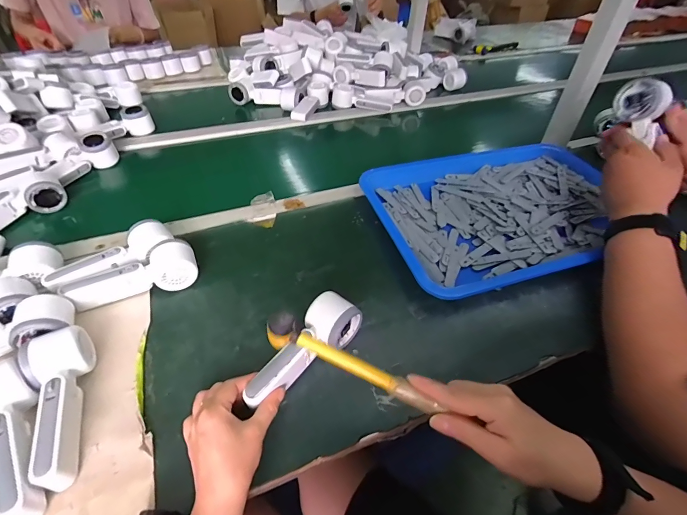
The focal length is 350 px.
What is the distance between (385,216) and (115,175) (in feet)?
2.064

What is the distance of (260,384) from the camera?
0.376 m

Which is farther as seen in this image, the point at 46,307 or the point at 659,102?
the point at 659,102

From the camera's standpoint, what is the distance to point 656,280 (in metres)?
0.458

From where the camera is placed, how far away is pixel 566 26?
1.782 meters

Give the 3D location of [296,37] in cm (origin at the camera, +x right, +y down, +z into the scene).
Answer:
(-14.8, -68.8, 109.7)

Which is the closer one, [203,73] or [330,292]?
[330,292]

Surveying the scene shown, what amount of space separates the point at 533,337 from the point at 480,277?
0.360 ft

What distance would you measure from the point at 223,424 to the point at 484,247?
464 millimetres

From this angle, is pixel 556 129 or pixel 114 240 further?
pixel 556 129

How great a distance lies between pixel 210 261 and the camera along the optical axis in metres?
0.548

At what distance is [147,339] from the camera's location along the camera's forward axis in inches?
17.93

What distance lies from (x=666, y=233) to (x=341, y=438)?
496mm

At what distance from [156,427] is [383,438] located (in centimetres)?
24.9

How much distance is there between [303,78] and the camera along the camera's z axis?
3.363 feet

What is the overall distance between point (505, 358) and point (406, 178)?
0.402 metres

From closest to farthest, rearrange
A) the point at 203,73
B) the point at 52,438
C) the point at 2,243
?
the point at 52,438 < the point at 2,243 < the point at 203,73

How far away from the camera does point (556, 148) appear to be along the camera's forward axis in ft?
2.559

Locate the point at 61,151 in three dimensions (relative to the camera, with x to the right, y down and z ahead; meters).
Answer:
(-0.572, -0.216, 0.712)

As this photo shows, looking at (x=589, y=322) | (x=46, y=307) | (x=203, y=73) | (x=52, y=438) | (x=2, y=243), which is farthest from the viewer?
(x=203, y=73)

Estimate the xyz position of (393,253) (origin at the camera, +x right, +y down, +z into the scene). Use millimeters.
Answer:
(79, -6, 554)

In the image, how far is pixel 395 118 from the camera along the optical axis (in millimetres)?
1038

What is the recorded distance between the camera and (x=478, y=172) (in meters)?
0.729
